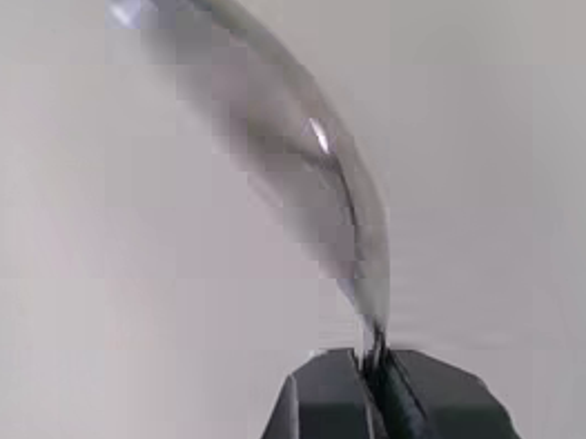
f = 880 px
Operator: Let me know the depth of the spot at pixel 415,431.
Robot: About 7.4 cm from the camera.
Operator: depth from camera for the spot at pixel 420,435
Robot: Estimated at 7.3 cm.
Operator: The spot at pixel 420,402 and the spot at pixel 415,431: distance?
Robot: It comes to 0.4 cm.
Operator: Estimate the distance from the camera to the spot at pixel 353,393.
Robot: Around 8.0 cm.
Operator: Say the depth of the spot at pixel 420,402.
Robot: I'd estimate 7.7 cm.
Operator: How far is the spot at pixel 420,435 away from the spot at pixel 353,393?
Robot: 0.9 cm or so.
